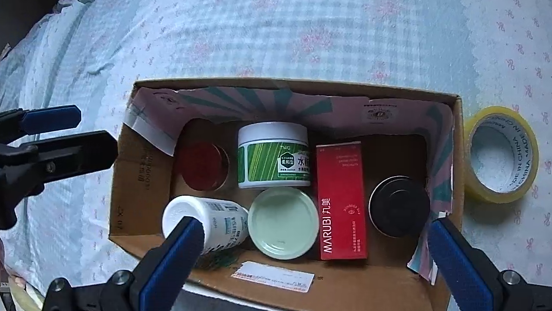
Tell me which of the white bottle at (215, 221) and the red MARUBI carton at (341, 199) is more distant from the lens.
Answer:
The red MARUBI carton
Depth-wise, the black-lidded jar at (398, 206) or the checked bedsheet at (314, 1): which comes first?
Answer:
The black-lidded jar
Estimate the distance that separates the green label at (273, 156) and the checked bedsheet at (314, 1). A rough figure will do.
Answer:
23 cm
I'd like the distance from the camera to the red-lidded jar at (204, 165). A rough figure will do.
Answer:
26 cm
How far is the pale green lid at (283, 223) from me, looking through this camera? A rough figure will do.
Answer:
24 cm
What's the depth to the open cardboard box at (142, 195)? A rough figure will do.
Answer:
25 cm
